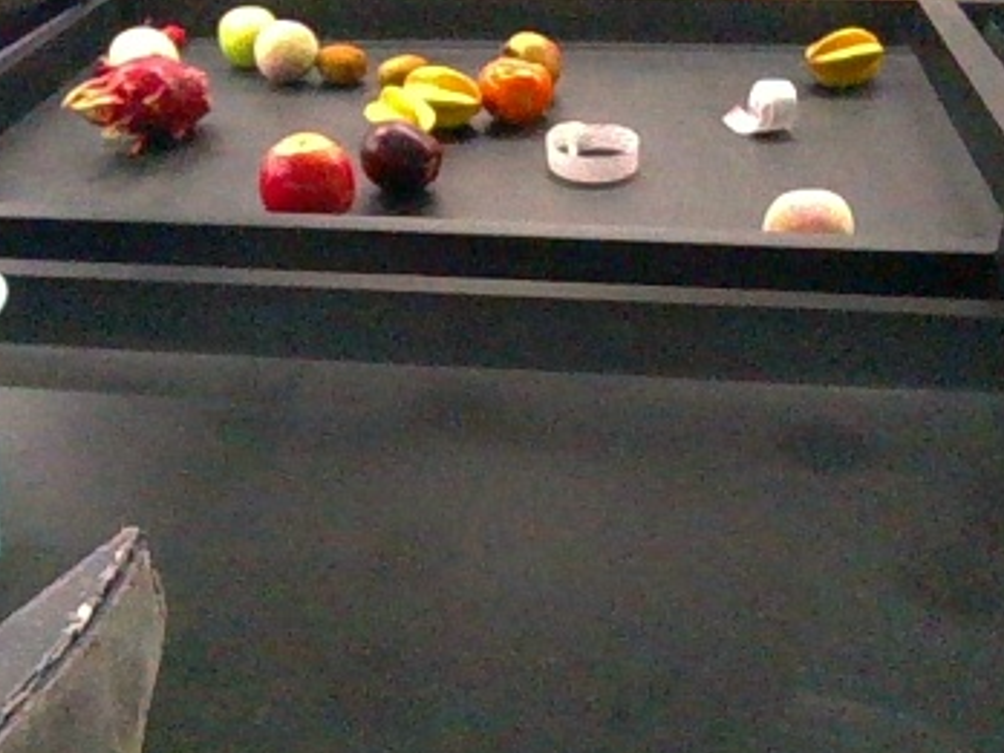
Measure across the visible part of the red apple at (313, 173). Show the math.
True span: about 8.6 cm
Edge pixels: (261, 173), (353, 173)
Span in the image = 353 - 261 = 92 px
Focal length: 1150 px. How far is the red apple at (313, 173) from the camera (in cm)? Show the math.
Distance from the camera = focal length * true span / span in the image = 1150 * 8.6 / 92 = 107.5 cm
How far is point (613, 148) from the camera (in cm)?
122.8
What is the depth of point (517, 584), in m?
0.708
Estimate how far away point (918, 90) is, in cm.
139.6
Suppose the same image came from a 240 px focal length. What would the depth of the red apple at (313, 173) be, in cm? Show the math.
Distance from the camera = focal length * true span / span in the image = 240 * 8.6 / 92 = 22.4 cm
